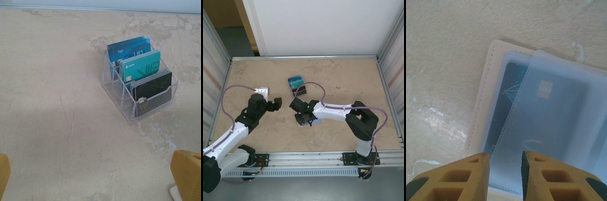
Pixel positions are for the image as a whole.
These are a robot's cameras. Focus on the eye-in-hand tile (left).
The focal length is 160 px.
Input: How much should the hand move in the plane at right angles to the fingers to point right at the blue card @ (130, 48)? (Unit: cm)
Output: 7.3 cm to the right, then 2.7 cm up
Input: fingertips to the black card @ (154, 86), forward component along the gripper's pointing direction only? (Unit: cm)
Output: ~18.3 cm
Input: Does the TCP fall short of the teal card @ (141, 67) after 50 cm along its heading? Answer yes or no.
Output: no
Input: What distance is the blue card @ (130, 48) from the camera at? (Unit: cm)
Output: ~28.5 cm
